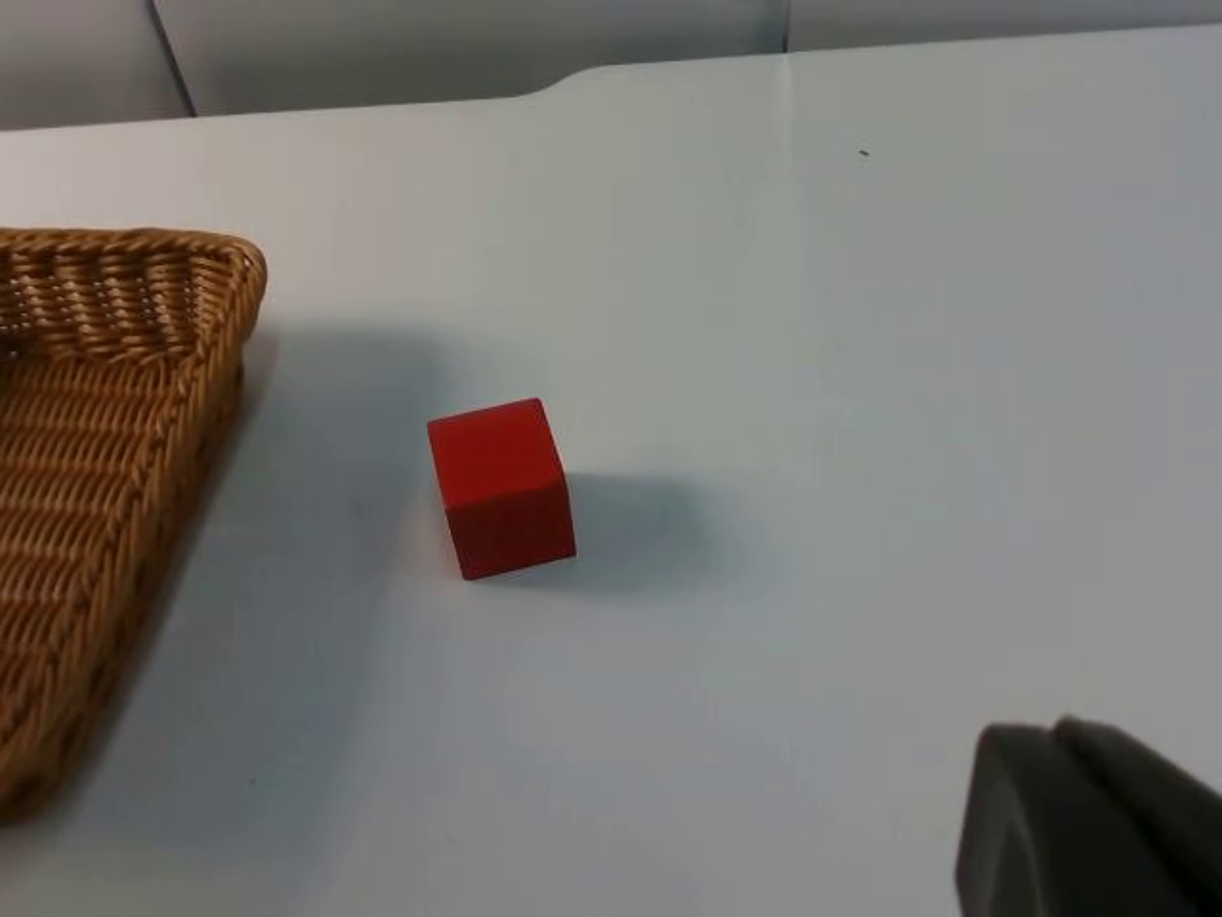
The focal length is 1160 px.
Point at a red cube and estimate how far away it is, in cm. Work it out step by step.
Position in the image: (493, 453)
Opposite edges: (484, 410), (522, 566)
Span in the image = √((522 - 484)² + (566 - 410)²) = 161 px
Physical span ≈ 6.7 cm
Depth = focal length · physical span / span in the image = 1160 · 6.7 / 161 = 48.3 cm
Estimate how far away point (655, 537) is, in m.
0.502
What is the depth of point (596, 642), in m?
0.468
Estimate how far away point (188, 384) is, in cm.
49.8
